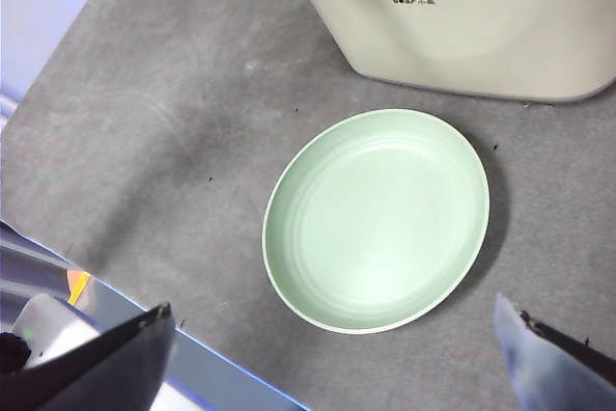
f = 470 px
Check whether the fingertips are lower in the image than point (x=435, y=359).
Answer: Nope.
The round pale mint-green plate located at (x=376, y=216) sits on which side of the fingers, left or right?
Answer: Right.
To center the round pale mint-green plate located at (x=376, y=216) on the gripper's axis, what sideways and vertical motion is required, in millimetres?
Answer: Right: 32 mm, down: 65 mm.
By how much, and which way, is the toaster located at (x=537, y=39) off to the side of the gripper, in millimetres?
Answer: Right: 128 mm.
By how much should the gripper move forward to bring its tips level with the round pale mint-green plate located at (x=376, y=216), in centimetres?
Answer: 26.0 cm.
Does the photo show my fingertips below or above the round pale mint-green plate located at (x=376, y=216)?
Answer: Below.
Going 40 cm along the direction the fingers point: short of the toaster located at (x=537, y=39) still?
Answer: Nope.
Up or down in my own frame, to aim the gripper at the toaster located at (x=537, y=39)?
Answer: Up.
